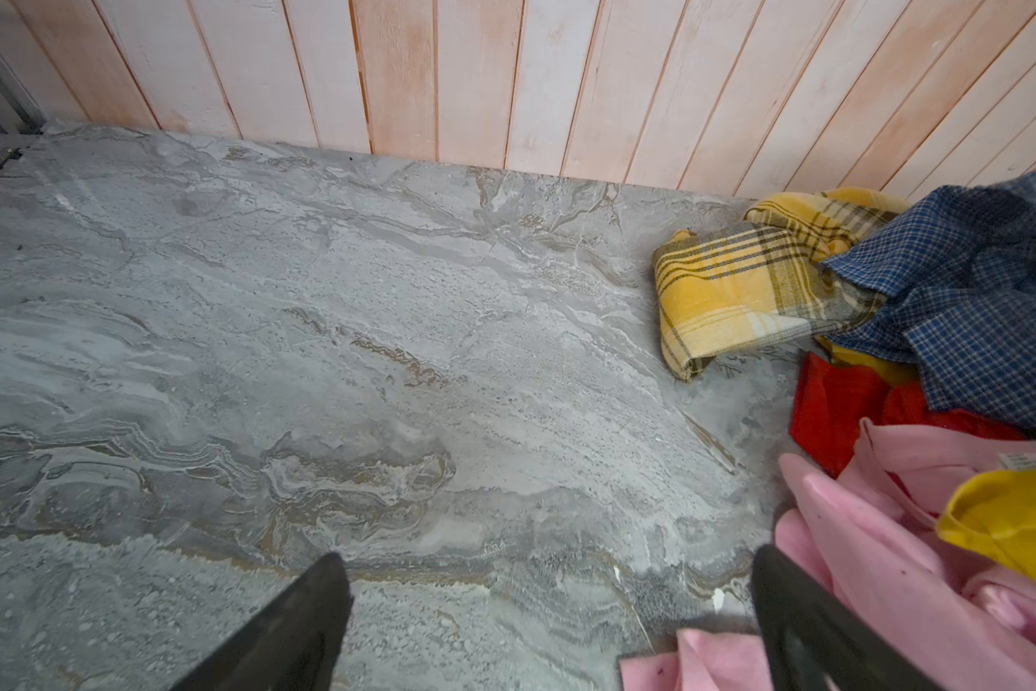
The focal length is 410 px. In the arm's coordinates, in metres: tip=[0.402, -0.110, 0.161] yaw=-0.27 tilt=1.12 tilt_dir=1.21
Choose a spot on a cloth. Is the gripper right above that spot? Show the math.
Cloth: at (998, 316)
Spot straight below the gripper: (494, 627)
Offset right in the picture ≈ 0.271 m
Offset up in the picture ≈ 0.133 m
Picture right, in the arm's axes = (cos(yaw), sin(yaw)) = (cos(-0.27), sin(-0.27)) = (0.964, -0.267)
Picture up, in the arm's axes = (-sin(yaw), cos(yaw)) = (0.267, 0.964)
Move = offset right × picture right + offset up × picture up = 0.271 × (0.964, -0.267) + 0.133 × (0.267, 0.964) = (0.297, 0.056) m
Goal = tip + move = (0.402, -0.110) + (0.297, 0.056) = (0.699, -0.054) m
Length of the move = √(0.297² + 0.056²) = 0.302 m
Lined up (within 0.02 m)? 0.302 ≥ 0.02, so no
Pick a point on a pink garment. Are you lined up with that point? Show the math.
Pink garment: at (860, 562)
Spot straight below the gripper: (494, 627)
Offset right in the picture ≈ 0.184 m
Offset up in the picture ≈ 0.023 m
Picture right, in the arm's axes = (cos(yaw), sin(yaw)) = (cos(-0.27), sin(-0.27)) = (0.964, -0.267)
Picture up, in the arm's axes = (-sin(yaw), cos(yaw)) = (0.267, 0.964)
Move = offset right × picture right + offset up × picture up = 0.184 × (0.964, -0.267) + 0.023 × (0.267, 0.964) = (0.184, -0.027) m
Goal = tip + move = (0.402, -0.110) + (0.184, -0.027) = (0.586, -0.137) m
Length of the move = √(0.184² + (-0.027)²) = 0.186 m
Lined up (within 0.02 m)? 0.186 ≥ 0.02, so no
